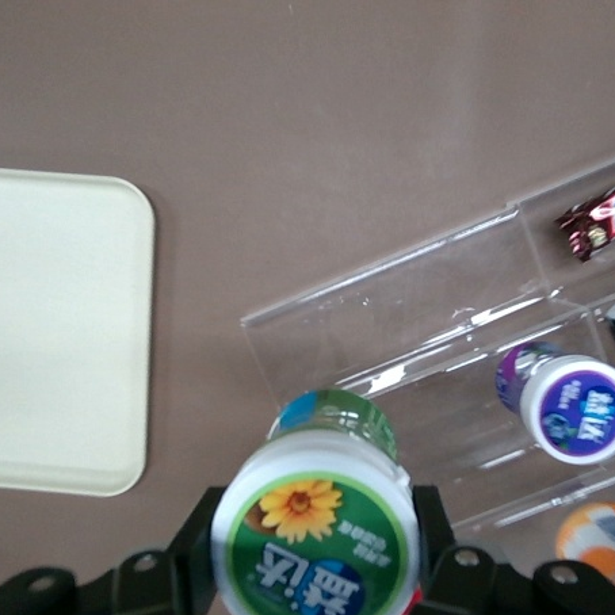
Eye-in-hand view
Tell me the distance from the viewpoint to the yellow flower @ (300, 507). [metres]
approximately 0.131 metres

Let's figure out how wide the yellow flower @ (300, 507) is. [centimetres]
approximately 1.9 centimetres

